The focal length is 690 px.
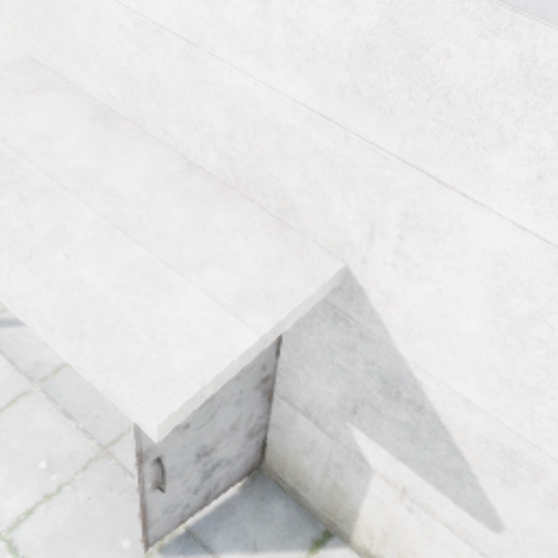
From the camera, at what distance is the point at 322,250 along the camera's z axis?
4259mm

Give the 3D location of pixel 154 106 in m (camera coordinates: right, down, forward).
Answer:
(-0.84, -1.20, 4.70)

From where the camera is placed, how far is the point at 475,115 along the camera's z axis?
9.94 feet

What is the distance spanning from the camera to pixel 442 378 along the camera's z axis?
418 cm

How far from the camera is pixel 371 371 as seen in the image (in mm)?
4633

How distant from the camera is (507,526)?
453 cm

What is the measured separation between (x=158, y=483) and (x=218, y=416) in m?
0.64

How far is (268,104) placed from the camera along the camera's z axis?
392 cm

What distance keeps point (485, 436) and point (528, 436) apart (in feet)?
1.02

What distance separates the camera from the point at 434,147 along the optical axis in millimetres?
3289

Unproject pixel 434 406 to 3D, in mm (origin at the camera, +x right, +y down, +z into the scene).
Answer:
(993, 771, 4382)

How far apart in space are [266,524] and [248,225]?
122 inches

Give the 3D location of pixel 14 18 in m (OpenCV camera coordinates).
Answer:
(-2.03, -2.04, 5.33)

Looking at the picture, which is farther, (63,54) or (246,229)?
(63,54)

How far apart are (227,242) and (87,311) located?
2.99 feet

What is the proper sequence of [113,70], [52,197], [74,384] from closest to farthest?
[52,197] → [113,70] → [74,384]

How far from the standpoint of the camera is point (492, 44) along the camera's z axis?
2780 millimetres

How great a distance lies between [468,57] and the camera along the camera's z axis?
289 cm

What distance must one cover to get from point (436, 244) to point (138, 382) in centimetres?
166

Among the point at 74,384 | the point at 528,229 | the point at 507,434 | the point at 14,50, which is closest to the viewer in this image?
the point at 528,229

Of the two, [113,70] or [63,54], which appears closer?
[113,70]

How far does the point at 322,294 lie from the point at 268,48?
1462 mm

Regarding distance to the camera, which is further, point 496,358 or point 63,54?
point 63,54
